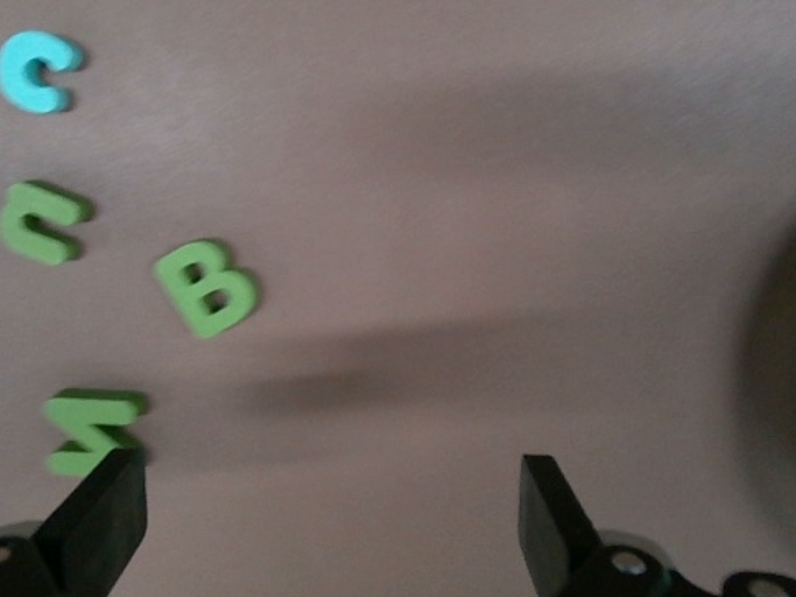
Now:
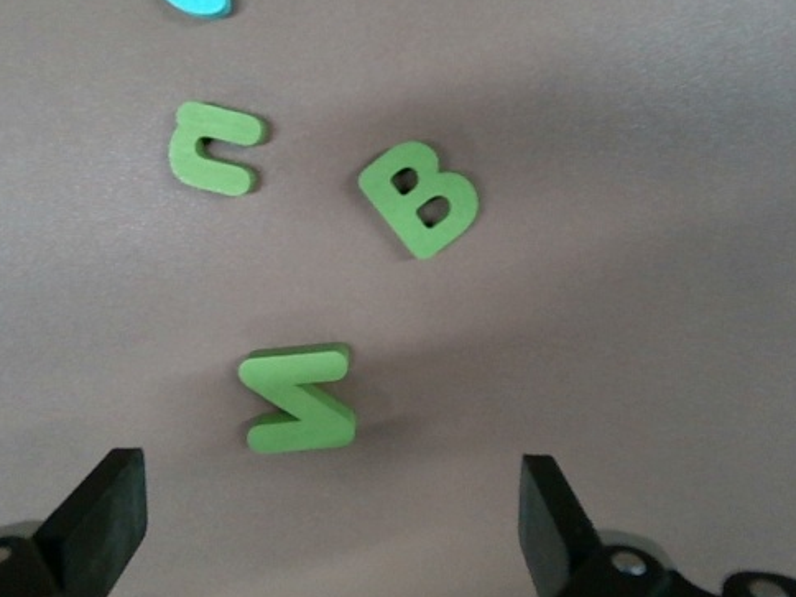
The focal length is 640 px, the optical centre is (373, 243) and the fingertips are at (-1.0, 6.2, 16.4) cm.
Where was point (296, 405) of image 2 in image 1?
[90, 440]
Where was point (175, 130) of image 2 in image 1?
[6, 206]
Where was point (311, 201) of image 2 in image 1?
[118, 276]
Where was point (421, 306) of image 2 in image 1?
[201, 374]
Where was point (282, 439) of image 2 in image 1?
[77, 465]
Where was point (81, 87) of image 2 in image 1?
out of view
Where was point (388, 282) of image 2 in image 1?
[175, 351]
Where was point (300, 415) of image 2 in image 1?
[93, 448]
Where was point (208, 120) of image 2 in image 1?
[34, 200]
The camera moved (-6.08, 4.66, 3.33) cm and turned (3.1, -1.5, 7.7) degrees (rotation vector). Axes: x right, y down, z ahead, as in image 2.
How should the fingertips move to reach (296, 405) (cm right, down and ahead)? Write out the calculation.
Same point in image 1: (90, 440)
Lens distortion: small
Corrected for the turn = (90, 440) rotated by (-3.1, 1.5, -7.7) degrees = (136, 512)
Disparity in x = 136 - 296 = -160 px
Pixels from centre = 136 - 373 = -237 px
Depth = (focal length * move right - pixels from centre * move ahead) / disparity = (640 * (-6.08) - (-237) * 3.33) / (-160) = (-3891.2 - (-789.21)) / (-160) = -3101.99 / (-160) = 19.4 cm
Right of the camera = (x - centre x) * depth / focal length = (296 - 373) * 19.4 / 640 = -2.3 cm
Down from the camera = (y - centre y) * depth / focal length = (405 - 243) * 19.4 / 640 = 4.9 cm
From the fingertips = (right, down, depth) - fingertips = (-2.3, 4.9, 19.4) - (-1.0, 6.2, 16.4) = (-1.3, -1.3, 3.0) cm
Would closing now pinch that exact spot? no
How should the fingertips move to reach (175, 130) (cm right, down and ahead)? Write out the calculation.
Same point in image 1: (6, 206)
Lens distortion: small
Corrected for the turn = (6, 206) rotated by (-3.1, 1.5, -7.7) degrees = (28, 289)
Disparity in y = 289 - 130 = 159 px
Pixels from centre = 289 - 243 = 46 px
Depth = (focal length * move down - pixels from centre * move ahead) / disparity = (640 * 4.66 - 46 * 3.33) / 159 = (2982.4 - 153.18) / 159 = 2829.22 / 159 = 17.8 cm
Right of the camera = (x - centre x) * depth / focal length = (175 - 373) * 17.8 / 640 = -5.5 cm
Down from the camera = (y - centre y) * depth / focal length = (130 - 243) * 17.8 / 640 = -3.1 cm
From the fingertips = (right, down, depth) - fingertips = (-5.5, -3.1, 17.8) - (-1.0, 6.2, 16.4) = (-4.5, -9.3, 1.4) cm
Would closing now pinch that exact spot? no
